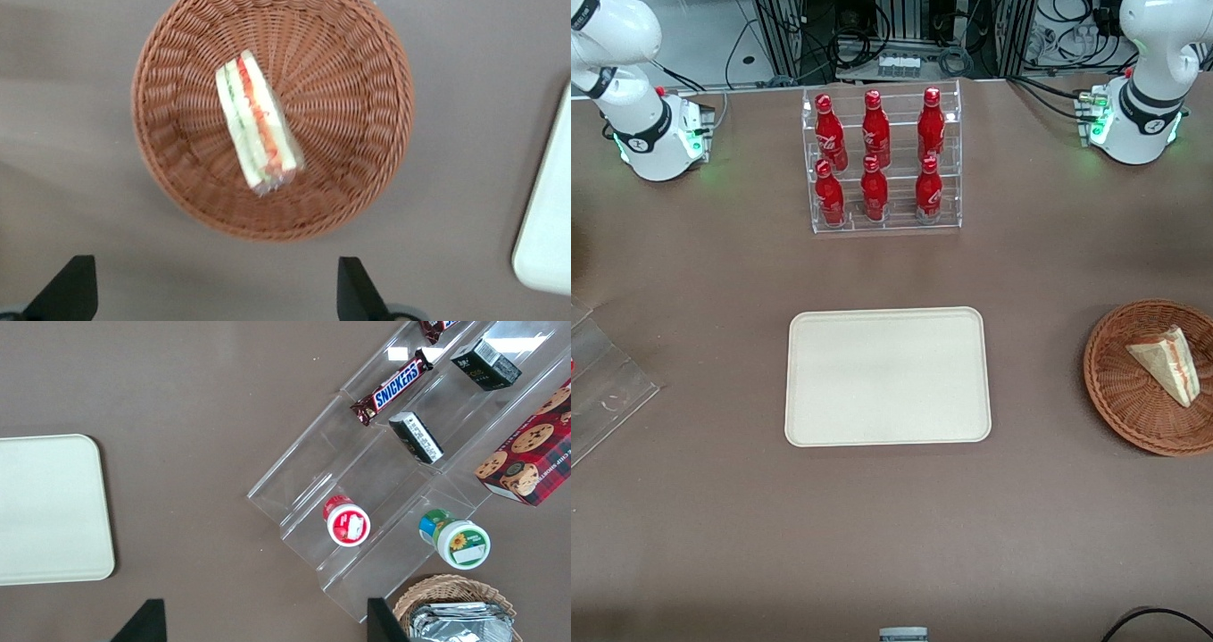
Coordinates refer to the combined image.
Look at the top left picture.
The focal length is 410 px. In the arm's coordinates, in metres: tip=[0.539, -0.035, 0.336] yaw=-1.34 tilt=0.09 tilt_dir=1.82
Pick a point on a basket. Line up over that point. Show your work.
Basket: pixel (354, 50)
Spot straight below the gripper: (257, 147)
Offset right in the image ≈ 0.101 m
Offset up in the image ≈ 0.088 m
Image right, in the arm's axes = (cos(yaw), sin(yaw)) = (cos(-1.34), sin(-1.34)) = (0.229, -0.973)
Image up, in the arm's axes = (-sin(yaw), cos(yaw)) = (0.973, 0.229)
Move = offset right × image right + offset up × image up = 0.101 × (0.229, -0.973) + 0.088 × (0.973, 0.229) = (0.109, -0.078) m
Goal = tip + move = (0.539, -0.035) + (0.109, -0.078) = (0.648, -0.113) m
Distance to move = √(0.109² + (-0.078)²) = 0.134 m
Lined up before moving (within 0.02 m)? 0.134 ≥ 0.02, so no
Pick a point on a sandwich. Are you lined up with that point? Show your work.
Sandwich: pixel (257, 125)
Spot straight below the gripper: (257, 147)
Offset right in the image ≈ -0.002 m
Offset up in the image ≈ 0.018 m
Image right, in the arm's axes = (cos(yaw), sin(yaw)) = (cos(-1.34), sin(-1.34)) = (0.229, -0.973)
Image up, in the arm's axes = (-sin(yaw), cos(yaw)) = (0.973, 0.229)
Move = offset right × image right + offset up × image up = -0.002 × (0.229, -0.973) + 0.018 × (0.973, 0.229) = (0.017, 0.006) m
Goal = tip + move = (0.539, -0.035) + (0.017, 0.006) = (0.556, -0.029) m
Distance to move = √(0.017² + 0.006²) = 0.018 m
Lined up (within 0.02 m)? 0.018 < 0.02, so yes
